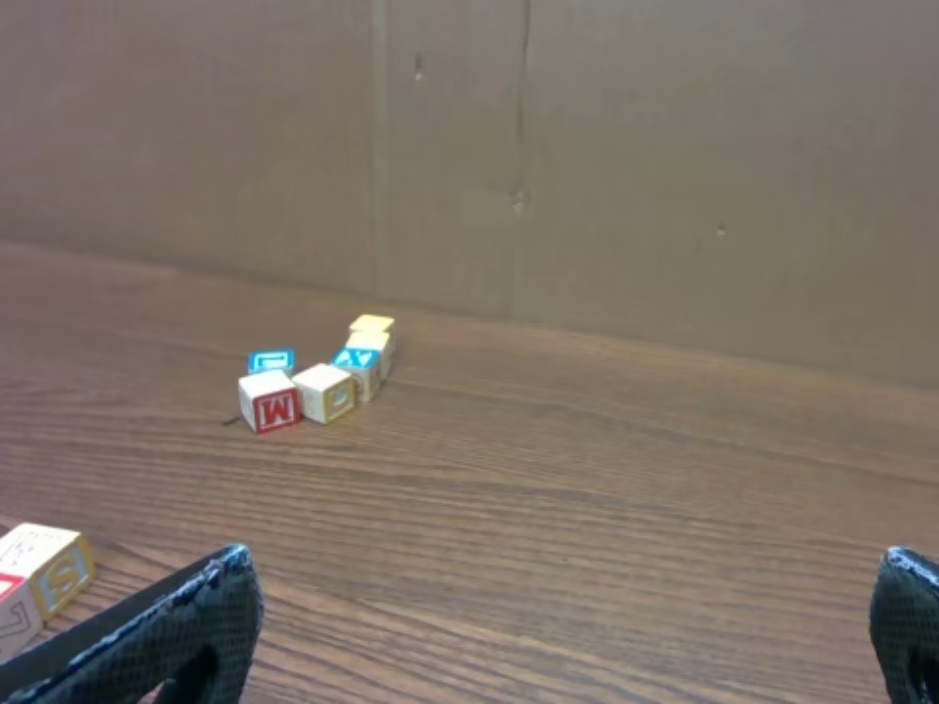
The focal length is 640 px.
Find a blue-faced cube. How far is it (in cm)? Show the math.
Pixel: (357, 362)
Edges: (347, 347), (377, 385)
Span in pixels = sqrt((377 - 347)**2 + (385 - 347)**2) = 48 px
Real span ~ 3.8 cm
Distance from the camera = focal length * real span / span in pixels = 640 * 3.8 / 48 = 50.7 cm
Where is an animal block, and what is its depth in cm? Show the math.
Pixel: (265, 390)
Edges: (262, 372), (276, 427)
Span in pixels = sqrt((276 - 262)**2 + (427 - 372)**2) = 57 px
Real span ~ 4.0 cm
Distance from the camera = focal length * real span / span in pixels = 640 * 4.0 / 57 = 44.9 cm
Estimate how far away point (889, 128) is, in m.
0.517
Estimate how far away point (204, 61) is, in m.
0.618
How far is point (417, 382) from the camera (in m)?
0.522
